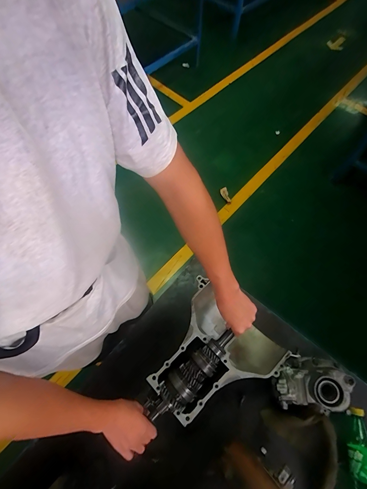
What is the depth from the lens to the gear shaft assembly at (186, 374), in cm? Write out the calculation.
Edge pixels: (227, 329), (154, 420)
True size across the line of sight ≈ 27.9 cm
Apparent size = sqrt((227 - 154)^2 + (420 - 329)^2) = 117 px
Focal length ≈ 250 px
Distance = focal length * true size / apparent size = 250 * 27.9 / 117 = 59.6 cm
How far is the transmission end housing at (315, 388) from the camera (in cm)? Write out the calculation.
Edge pixels: (274, 383), (355, 383)
True size across the line of sight ≈ 20.3 cm
Apparent size = 355 - 274 = 81 px
Distance = focal length * true size / apparent size = 250 * 20.3 / 81 = 62.7 cm
